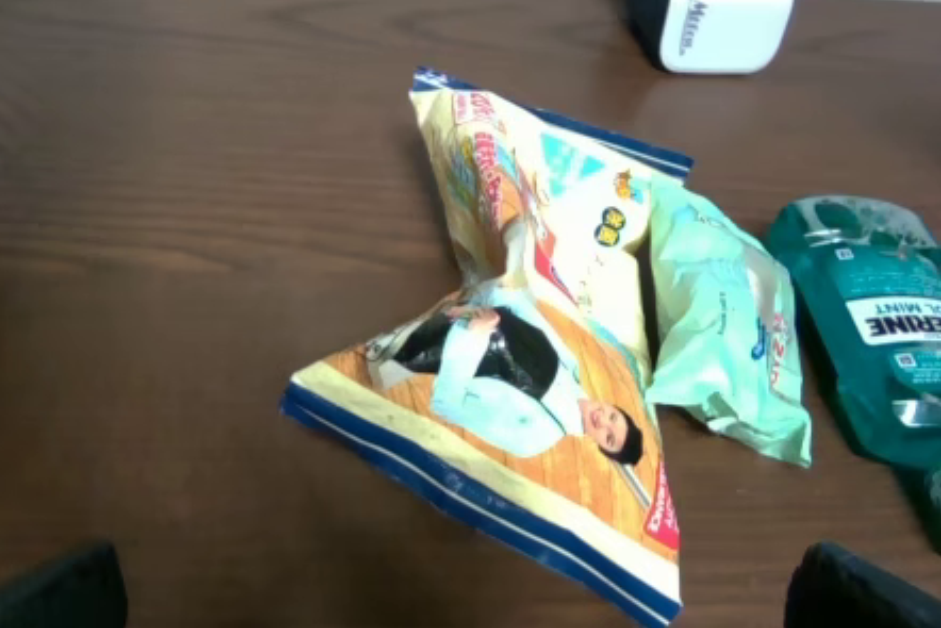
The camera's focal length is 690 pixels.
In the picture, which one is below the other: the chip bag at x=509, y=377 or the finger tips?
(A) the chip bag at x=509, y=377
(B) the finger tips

(B)

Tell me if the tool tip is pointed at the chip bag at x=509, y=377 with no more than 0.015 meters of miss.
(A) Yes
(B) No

(B)

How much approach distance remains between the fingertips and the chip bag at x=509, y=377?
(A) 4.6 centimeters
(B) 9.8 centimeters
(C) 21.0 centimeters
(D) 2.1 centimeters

(B)

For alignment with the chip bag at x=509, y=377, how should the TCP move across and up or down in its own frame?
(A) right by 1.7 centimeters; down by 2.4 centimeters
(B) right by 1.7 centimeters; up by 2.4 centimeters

(A)

